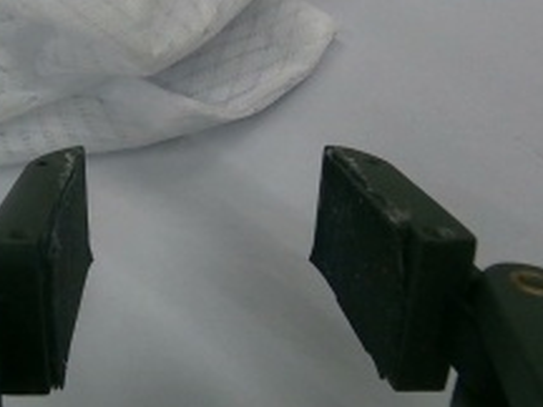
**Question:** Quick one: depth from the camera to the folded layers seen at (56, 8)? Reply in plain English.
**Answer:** 4.2 in or so.

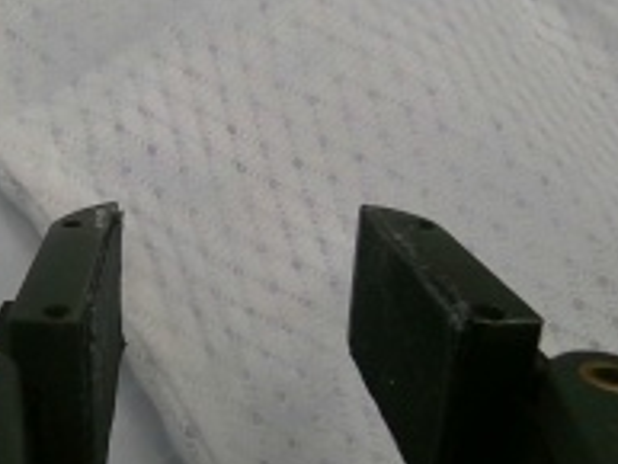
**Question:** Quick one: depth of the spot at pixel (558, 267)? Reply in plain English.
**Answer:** 7.3 in or so.

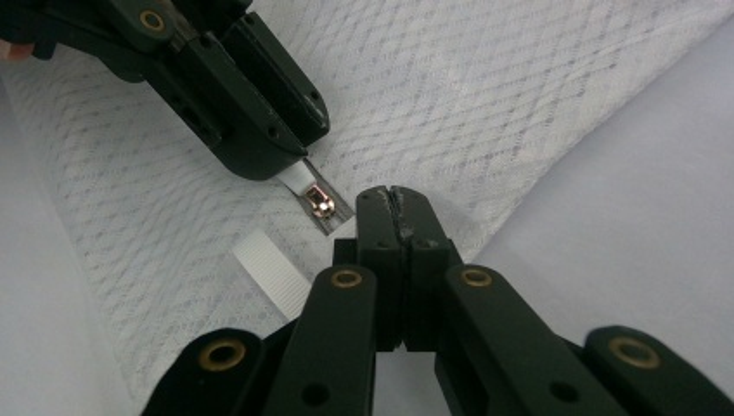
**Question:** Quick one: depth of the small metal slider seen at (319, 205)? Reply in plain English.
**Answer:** 4.7 in or so.

